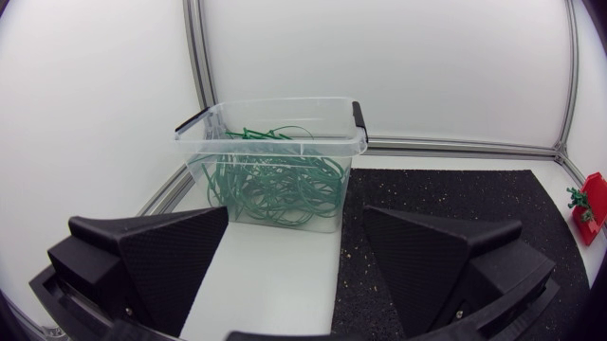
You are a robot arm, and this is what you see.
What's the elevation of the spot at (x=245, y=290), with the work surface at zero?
Approximately 0.0 centimetres
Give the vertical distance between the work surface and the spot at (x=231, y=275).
Approximately 0.0 centimetres
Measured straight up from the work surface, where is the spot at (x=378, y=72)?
Approximately 20.4 centimetres
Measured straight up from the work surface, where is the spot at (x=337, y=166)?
Approximately 14.1 centimetres
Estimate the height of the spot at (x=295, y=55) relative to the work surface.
Approximately 24.8 centimetres
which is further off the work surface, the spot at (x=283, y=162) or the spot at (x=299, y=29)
The spot at (x=299, y=29)
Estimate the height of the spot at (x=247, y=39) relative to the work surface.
Approximately 30.6 centimetres
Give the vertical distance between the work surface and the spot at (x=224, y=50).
Approximately 28.5 centimetres
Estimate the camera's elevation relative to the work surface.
Approximately 28.0 centimetres
